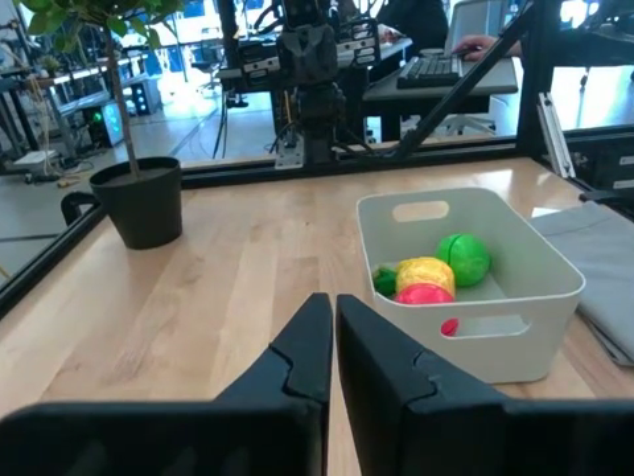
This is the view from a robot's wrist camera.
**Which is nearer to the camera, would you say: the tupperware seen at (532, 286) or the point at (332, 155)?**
the tupperware seen at (532, 286)

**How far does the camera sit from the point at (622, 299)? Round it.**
14 inches

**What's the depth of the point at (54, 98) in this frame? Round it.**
166 inches

